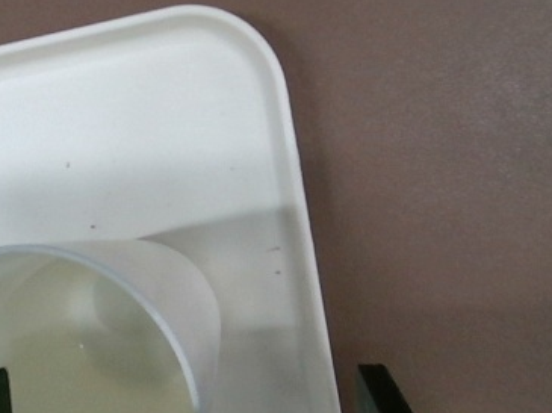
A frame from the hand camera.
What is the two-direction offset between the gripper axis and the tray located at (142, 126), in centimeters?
left: 1.6 and up: 6.7
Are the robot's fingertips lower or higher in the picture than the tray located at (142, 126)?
lower
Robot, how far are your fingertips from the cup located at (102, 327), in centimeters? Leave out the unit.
5.5
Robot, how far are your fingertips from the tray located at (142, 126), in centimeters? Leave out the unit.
8.6
